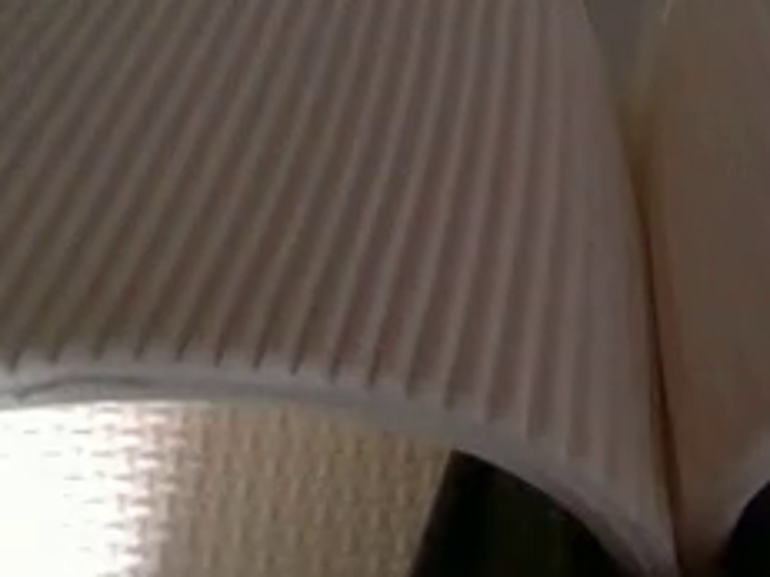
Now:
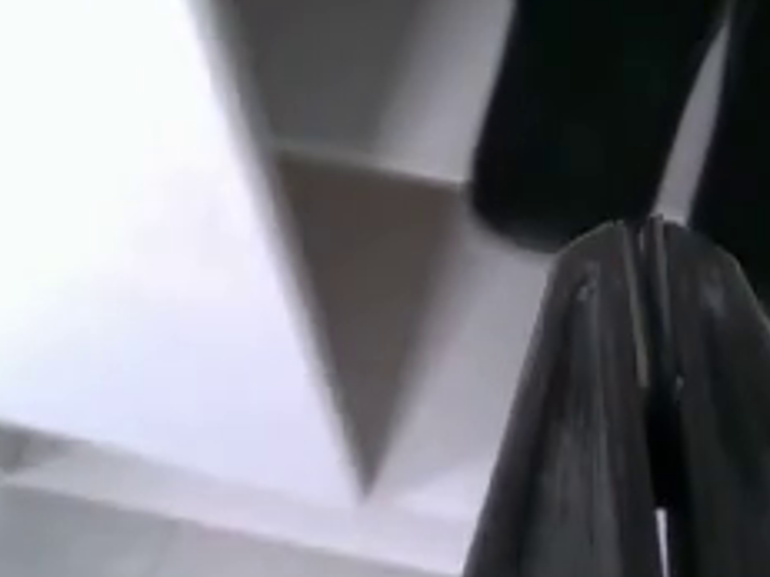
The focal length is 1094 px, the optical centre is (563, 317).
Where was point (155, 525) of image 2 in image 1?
out of view
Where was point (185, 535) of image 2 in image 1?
out of view
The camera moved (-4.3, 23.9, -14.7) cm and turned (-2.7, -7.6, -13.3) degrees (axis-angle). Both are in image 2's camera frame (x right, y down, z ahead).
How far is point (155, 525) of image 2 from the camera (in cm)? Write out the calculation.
Match in image 1: out of view, so can't triangulate
Estimated depth ≈ 85.1 cm
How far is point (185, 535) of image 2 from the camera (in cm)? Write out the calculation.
Match in image 1: out of view, so can't triangulate
Estimated depth ≈ 85.0 cm
